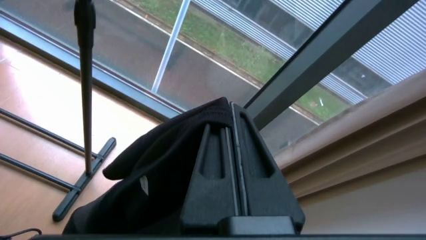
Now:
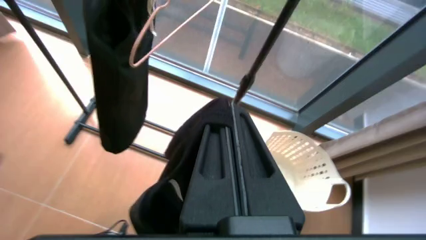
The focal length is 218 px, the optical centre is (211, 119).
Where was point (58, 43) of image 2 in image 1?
out of view
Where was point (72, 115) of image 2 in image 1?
out of view
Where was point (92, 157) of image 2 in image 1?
out of view
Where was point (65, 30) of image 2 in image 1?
out of view
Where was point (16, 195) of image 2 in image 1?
out of view
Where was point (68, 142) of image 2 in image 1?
out of view
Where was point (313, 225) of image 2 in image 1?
out of view
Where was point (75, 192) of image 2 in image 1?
out of view
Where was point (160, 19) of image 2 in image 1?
hidden
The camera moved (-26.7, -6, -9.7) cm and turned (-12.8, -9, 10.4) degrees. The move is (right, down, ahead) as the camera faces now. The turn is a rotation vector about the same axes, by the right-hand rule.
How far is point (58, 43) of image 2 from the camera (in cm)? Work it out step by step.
Same point in image 1: out of view, so can't triangulate
Depth by eye ≈ 133.2 cm
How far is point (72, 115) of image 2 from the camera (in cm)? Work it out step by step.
Same point in image 1: out of view, so can't triangulate
Depth by eye ≈ 118.0 cm
